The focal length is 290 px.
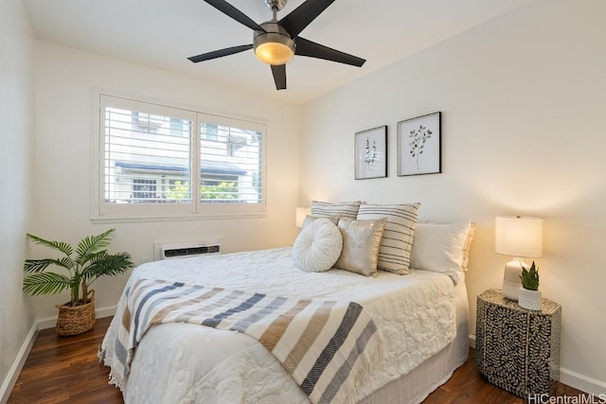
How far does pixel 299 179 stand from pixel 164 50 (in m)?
2.26

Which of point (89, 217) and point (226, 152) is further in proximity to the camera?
point (226, 152)

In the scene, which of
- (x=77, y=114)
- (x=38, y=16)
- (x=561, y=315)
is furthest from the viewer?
(x=77, y=114)

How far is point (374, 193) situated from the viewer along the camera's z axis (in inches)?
124

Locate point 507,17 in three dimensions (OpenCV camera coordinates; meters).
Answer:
(1.51, -1.36, 2.13)

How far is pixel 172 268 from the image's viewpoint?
2098mm

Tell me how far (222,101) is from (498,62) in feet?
9.33

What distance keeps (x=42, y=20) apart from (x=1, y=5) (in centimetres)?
83

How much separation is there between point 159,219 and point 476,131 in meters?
3.19

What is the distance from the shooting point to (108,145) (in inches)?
115

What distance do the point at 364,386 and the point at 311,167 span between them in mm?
3004

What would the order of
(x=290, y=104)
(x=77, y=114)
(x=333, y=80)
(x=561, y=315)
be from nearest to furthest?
1. (x=561, y=315)
2. (x=77, y=114)
3. (x=333, y=80)
4. (x=290, y=104)

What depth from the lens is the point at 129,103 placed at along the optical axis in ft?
9.86

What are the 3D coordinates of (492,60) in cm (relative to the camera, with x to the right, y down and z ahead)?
(145, -109, 221)

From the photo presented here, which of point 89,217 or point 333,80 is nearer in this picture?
point 89,217

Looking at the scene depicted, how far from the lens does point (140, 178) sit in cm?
309

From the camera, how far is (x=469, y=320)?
90.0 inches

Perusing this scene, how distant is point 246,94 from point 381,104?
5.72 ft

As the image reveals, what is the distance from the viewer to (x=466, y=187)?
2.38 metres

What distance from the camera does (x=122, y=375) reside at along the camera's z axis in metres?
1.57

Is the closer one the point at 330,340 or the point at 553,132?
the point at 330,340

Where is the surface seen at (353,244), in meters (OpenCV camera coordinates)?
(0.37, 0.31, 2.14)

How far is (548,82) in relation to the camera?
1.94 meters
